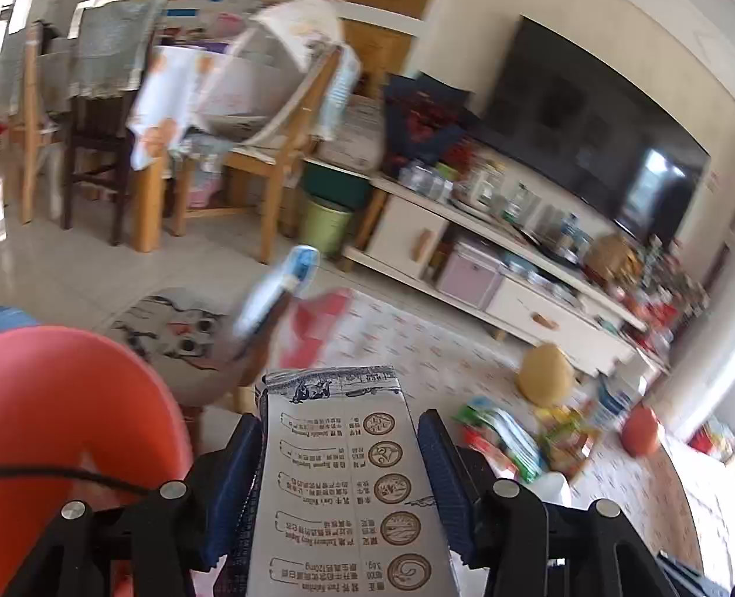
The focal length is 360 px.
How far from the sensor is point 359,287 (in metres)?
1.483

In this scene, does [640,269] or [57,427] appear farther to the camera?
[640,269]

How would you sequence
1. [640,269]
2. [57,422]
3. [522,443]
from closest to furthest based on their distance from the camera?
1. [57,422]
2. [522,443]
3. [640,269]

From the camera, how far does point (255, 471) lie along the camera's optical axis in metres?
0.092

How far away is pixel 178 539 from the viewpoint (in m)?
0.054

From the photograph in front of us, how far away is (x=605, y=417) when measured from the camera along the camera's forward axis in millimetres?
392

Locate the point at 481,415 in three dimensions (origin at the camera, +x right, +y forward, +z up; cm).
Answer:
(11.2, 32.4, -11.1)

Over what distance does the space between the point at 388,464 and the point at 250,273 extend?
1.310 metres

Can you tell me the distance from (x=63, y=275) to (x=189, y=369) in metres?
0.886

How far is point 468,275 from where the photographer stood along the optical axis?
1.414 meters

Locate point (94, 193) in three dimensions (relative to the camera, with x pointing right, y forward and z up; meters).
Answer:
(-1.338, 1.354, 0.562)

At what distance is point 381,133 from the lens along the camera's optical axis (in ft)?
4.695

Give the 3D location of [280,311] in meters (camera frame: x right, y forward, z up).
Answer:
(-0.118, 0.477, -0.018)

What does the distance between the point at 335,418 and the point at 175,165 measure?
1.432 meters

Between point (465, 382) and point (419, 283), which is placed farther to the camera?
point (419, 283)

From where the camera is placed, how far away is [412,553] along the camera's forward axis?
7.5 cm

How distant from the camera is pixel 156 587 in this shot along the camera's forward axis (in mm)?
38

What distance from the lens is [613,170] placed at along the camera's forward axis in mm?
1344

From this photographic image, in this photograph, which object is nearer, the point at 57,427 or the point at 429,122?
the point at 57,427

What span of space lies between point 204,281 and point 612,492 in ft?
4.120

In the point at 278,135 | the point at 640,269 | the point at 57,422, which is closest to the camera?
the point at 57,422

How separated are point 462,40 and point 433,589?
5.937 ft

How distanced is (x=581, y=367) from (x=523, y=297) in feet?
1.657
